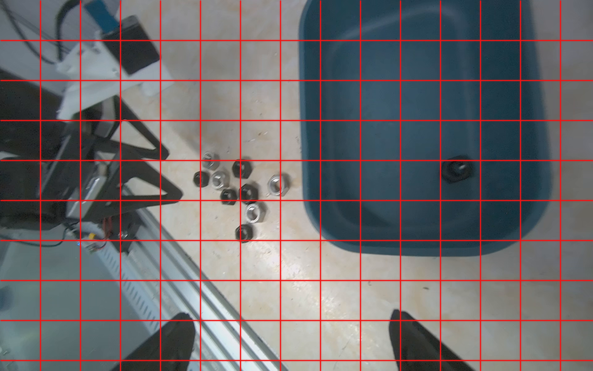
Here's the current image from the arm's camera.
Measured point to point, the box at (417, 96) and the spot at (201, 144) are 29.7 cm apart.
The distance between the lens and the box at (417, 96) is 21.3 cm.
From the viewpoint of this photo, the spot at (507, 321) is 17.6 cm away.
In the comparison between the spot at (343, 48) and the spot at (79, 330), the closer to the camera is the spot at (343, 48).
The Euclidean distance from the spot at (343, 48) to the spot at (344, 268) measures 24.0 cm.
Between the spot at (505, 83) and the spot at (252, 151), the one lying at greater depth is the spot at (252, 151).
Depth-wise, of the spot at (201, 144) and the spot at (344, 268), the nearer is the spot at (344, 268).
